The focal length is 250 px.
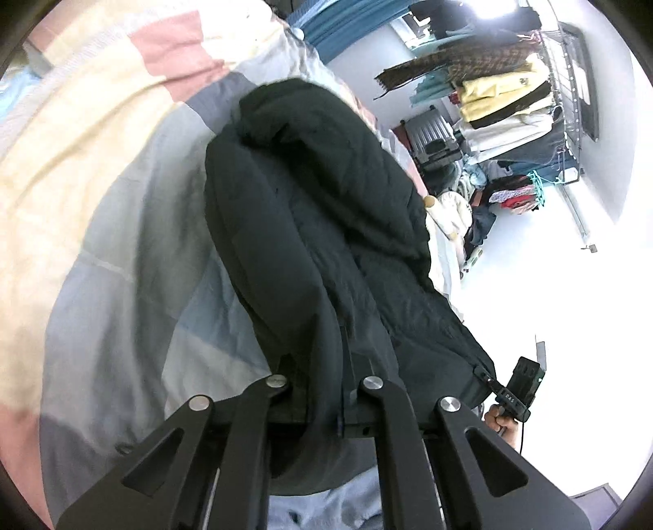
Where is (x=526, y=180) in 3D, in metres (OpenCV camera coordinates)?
(1.782, -0.778, 1.566)

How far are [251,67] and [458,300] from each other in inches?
52.94

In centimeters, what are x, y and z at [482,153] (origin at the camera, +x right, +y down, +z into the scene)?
(106.5, -77.7, 130.7)

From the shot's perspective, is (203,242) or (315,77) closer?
(203,242)

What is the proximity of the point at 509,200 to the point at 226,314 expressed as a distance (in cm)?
230.6

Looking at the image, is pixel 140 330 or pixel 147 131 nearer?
pixel 140 330

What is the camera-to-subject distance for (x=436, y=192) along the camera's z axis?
2.086 m

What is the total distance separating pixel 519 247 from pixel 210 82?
254.6 centimetres

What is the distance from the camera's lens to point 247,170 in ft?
0.538

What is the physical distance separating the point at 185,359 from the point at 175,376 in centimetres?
2.2

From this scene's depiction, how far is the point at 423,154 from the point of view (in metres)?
1.871

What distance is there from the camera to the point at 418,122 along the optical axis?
1.986 meters

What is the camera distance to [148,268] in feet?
0.703

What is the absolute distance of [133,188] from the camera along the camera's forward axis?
0.692 feet

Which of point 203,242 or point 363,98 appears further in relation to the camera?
point 363,98

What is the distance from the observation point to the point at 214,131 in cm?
30.6

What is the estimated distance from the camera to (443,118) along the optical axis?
6.373ft
